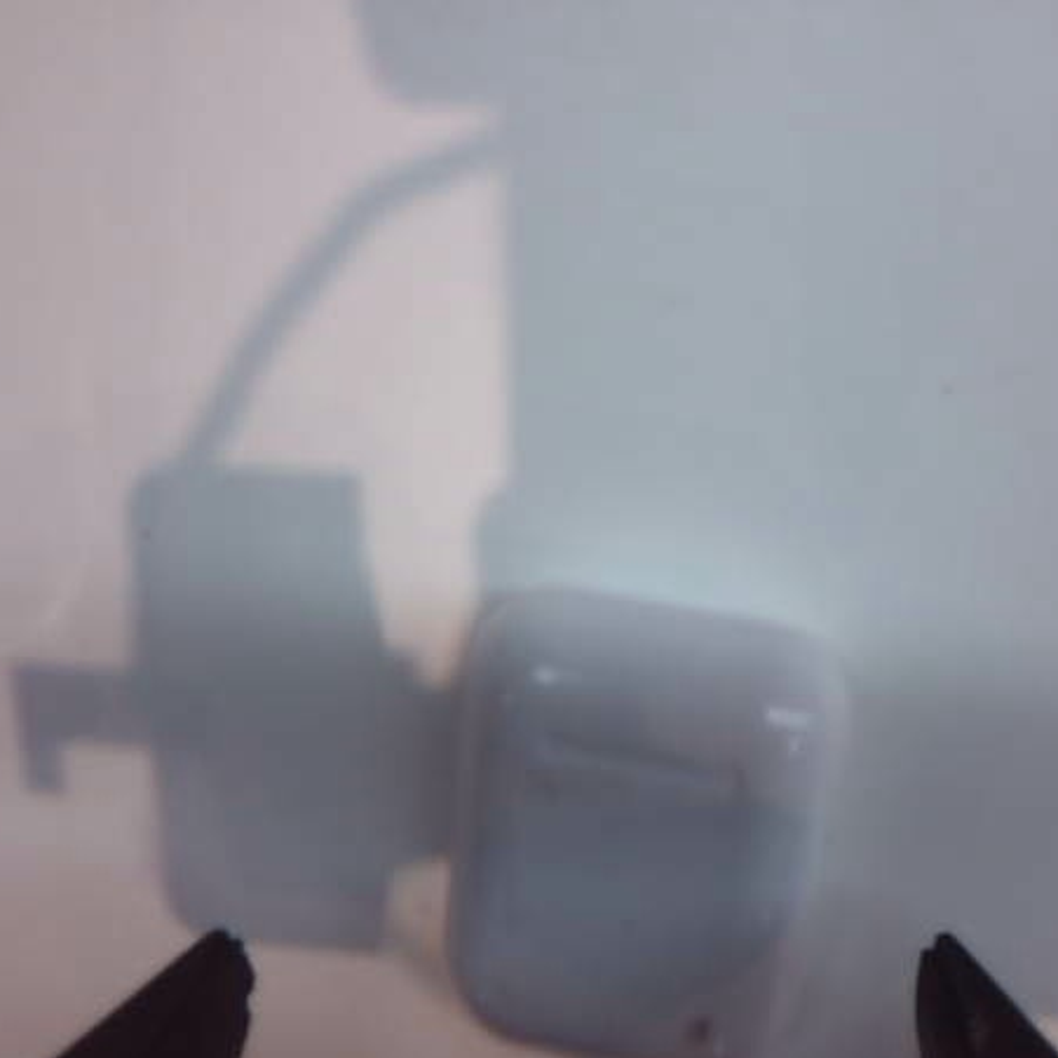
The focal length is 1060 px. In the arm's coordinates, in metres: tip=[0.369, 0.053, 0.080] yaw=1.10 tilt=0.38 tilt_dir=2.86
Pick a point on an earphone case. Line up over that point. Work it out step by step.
Earphone case: at (641, 822)
Where the gripper would land: (634, 839)
Offset right in the image ≈ 0.000 m
Offset up in the image ≈ 0.002 m
Image right, in the arm's axes = (cos(yaw), sin(yaw)) = (cos(1.10), sin(1.10)) = (0.454, 0.891)
Image up, in the arm's axes = (-sin(yaw), cos(yaw)) = (-0.891, 0.454)
Move = offset right · image right + offset up · image up = 0.000 · (0.454, 0.891) + 0.002 · (-0.891, 0.454) = (-0.002, 0.001) m
New position = tip + move = (0.369, 0.053) + (-0.002, 0.001) = (0.367, 0.054) m
Length of the move = √((-0.002)² + 0.001²) = 0.002 m
Lined up before moving (within 0.02 m)? 0.002 < 0.02, so yes
